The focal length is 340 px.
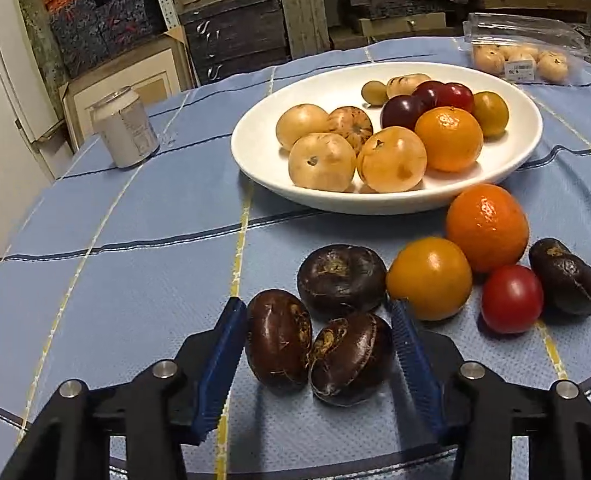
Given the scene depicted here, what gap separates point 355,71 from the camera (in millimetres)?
342

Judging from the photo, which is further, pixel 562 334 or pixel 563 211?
pixel 563 211

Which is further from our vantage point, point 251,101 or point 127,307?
point 251,101

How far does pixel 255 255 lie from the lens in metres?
0.215

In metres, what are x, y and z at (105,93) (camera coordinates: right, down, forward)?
(-0.802, -0.587, 1.136)

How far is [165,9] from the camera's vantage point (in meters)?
1.022

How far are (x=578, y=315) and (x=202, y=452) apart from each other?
0.197 metres

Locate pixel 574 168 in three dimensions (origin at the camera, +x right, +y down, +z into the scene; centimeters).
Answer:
(21.0, -5.1, 18.6)

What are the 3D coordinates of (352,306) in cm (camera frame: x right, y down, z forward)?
(2.6, 3.1, 15.1)

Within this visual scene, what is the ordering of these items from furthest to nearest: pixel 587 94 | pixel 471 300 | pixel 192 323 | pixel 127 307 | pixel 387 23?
pixel 387 23 > pixel 587 94 > pixel 127 307 > pixel 192 323 > pixel 471 300

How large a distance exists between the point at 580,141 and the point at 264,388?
1.058 ft

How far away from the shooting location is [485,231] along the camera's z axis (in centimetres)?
13.6

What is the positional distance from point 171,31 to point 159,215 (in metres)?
1.131

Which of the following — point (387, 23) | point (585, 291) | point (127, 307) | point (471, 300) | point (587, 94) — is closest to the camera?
point (585, 291)

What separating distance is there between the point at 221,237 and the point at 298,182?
6.9 centimetres

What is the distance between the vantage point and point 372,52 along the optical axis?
0.482m

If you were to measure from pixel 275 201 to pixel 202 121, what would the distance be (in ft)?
0.800

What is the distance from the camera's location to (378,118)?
0.301m

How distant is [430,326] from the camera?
150 millimetres

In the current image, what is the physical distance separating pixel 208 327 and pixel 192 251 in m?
0.069

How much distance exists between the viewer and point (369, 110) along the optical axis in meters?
0.314

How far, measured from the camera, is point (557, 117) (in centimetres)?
24.9

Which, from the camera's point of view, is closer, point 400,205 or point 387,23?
point 400,205
